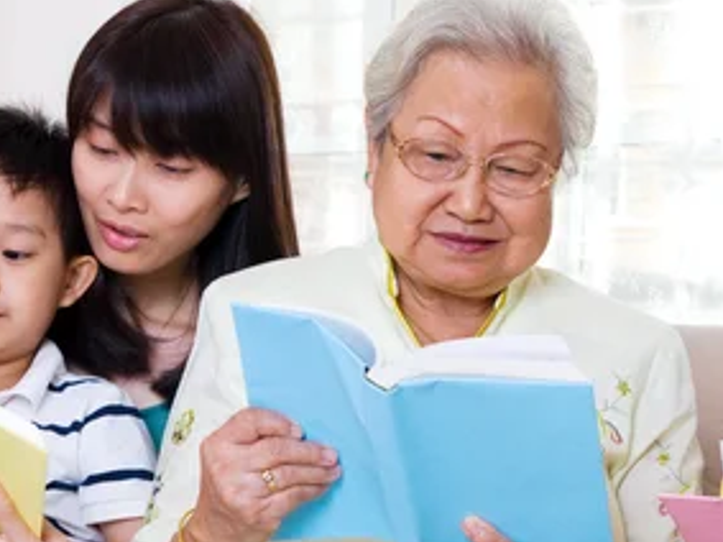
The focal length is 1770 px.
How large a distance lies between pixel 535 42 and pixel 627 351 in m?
0.36

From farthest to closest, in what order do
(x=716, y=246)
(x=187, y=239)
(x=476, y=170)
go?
(x=716, y=246) > (x=187, y=239) > (x=476, y=170)

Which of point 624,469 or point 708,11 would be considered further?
point 708,11

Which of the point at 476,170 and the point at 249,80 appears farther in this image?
the point at 249,80

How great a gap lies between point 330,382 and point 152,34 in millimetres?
770

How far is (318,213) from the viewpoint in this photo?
14.1ft

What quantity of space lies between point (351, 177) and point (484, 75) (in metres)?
2.42

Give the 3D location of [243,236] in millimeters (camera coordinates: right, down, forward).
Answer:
(-151, -44, 2269)

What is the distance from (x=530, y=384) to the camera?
1454 millimetres

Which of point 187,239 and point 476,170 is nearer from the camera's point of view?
point 476,170

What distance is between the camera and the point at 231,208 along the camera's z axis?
2.28m

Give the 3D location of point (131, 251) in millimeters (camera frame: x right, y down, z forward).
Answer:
(-278, -23, 2141)

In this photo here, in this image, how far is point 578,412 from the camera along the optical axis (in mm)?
1467

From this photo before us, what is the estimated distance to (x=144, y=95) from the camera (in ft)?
7.07

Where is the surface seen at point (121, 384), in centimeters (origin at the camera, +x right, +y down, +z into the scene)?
(-30, 14, 219)

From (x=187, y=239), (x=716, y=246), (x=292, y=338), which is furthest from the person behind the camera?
(x=716, y=246)

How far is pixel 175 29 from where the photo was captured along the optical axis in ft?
7.27

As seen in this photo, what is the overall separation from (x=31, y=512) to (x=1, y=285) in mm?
368

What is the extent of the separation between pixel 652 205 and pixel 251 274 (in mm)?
2129

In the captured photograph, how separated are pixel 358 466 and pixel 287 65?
285 centimetres

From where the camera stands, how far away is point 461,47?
6.23 feet

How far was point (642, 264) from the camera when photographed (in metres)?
4.01

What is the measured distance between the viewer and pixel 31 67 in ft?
14.7
